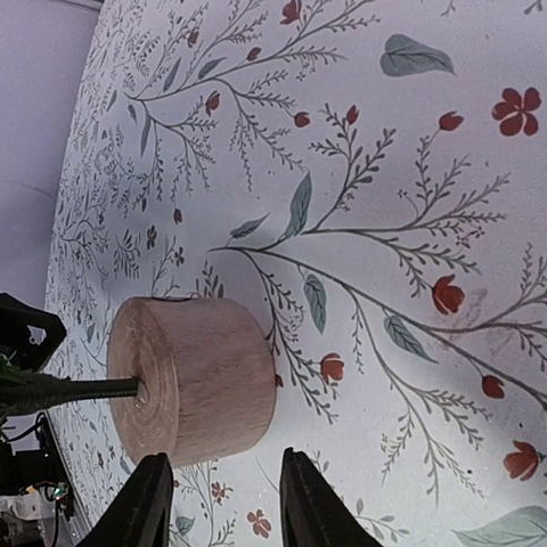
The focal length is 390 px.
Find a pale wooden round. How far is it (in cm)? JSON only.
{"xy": [197, 352], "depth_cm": 14.8}
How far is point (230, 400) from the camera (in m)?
0.148
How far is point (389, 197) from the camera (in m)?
0.123
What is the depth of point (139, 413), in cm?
16.2
